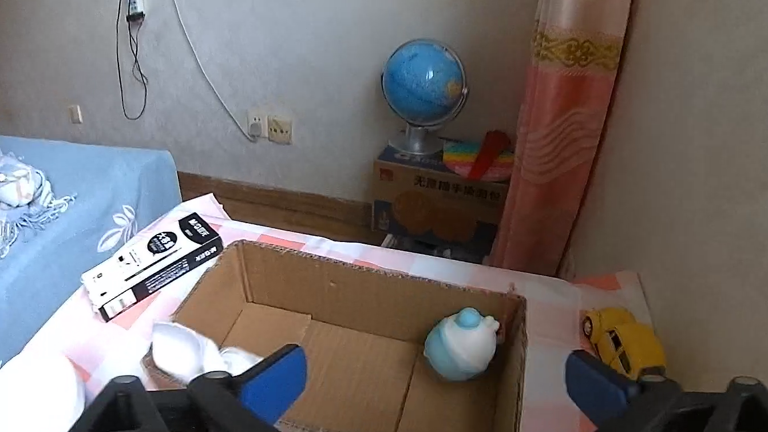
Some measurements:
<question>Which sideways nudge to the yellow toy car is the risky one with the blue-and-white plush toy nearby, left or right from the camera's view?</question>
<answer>Left.</answer>
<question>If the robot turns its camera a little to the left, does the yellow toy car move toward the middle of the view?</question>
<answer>No.</answer>
